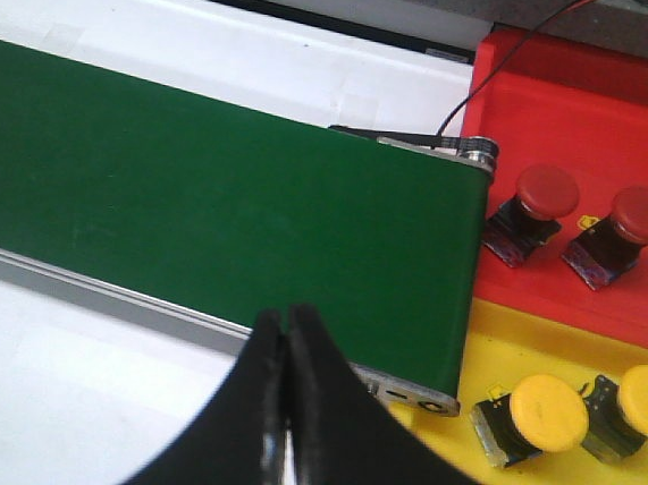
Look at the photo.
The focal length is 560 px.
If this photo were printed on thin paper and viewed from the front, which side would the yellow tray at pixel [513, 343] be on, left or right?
Right

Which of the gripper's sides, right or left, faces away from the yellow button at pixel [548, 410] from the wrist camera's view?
Left

